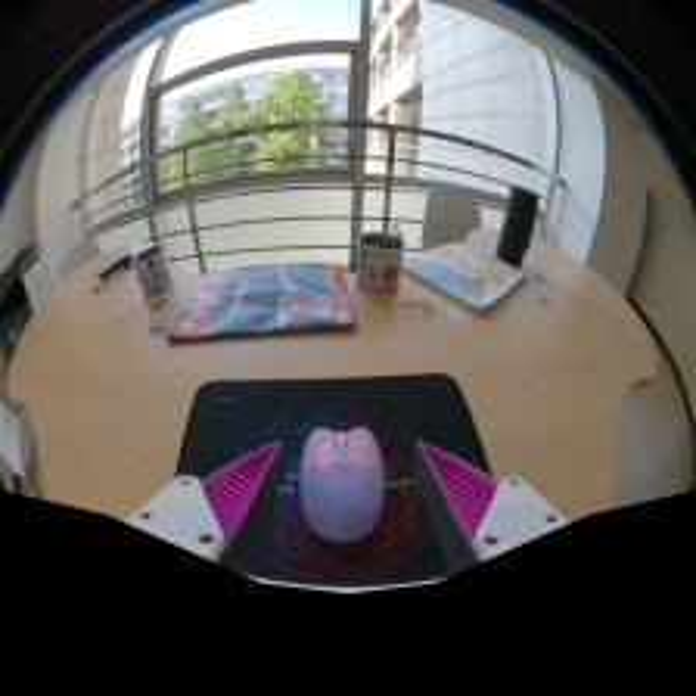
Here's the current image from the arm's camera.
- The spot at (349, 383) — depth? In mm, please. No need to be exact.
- 295 millimeters
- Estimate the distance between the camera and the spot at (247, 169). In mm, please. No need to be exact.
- 1372 millimeters
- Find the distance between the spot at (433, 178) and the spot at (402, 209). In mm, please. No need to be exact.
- 321 millimeters
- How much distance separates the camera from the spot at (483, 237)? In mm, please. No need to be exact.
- 740 millimeters
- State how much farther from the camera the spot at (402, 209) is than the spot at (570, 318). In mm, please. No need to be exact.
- 1183 millimeters
